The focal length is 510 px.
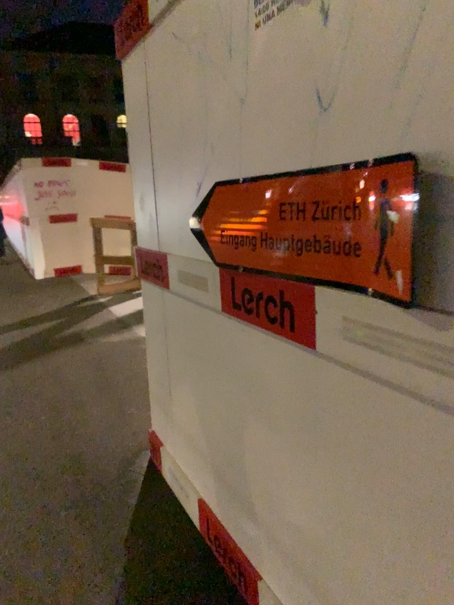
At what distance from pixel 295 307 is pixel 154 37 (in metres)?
1.26

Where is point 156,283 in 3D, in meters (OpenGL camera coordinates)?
(-0.30, 0.05, -2.18)

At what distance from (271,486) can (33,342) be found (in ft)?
13.4

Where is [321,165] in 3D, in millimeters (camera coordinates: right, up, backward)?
(200, 274, -1064)

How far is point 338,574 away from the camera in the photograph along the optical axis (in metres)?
1.20

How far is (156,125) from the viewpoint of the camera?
6.43ft

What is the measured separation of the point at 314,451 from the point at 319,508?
143 mm

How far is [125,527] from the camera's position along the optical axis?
211 cm

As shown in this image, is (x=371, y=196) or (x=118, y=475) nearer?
(x=371, y=196)

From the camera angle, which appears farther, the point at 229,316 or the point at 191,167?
the point at 191,167

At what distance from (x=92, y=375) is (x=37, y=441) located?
41.3 inches

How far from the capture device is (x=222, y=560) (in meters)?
1.80

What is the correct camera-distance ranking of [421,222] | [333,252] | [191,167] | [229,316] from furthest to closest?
[191,167] > [229,316] > [333,252] > [421,222]

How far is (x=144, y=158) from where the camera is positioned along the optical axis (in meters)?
2.10

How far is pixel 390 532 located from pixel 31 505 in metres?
1.84

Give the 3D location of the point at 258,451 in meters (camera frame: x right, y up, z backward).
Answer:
(0.09, -0.46, -1.50)

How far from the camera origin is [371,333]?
94 cm

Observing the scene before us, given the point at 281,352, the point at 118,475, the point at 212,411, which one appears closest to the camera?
the point at 281,352

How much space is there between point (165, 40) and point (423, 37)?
1.21 metres

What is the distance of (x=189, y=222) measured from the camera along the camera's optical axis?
1.66 meters

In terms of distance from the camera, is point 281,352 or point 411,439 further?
point 281,352

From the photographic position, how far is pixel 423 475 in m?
0.89

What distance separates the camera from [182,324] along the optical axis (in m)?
2.00
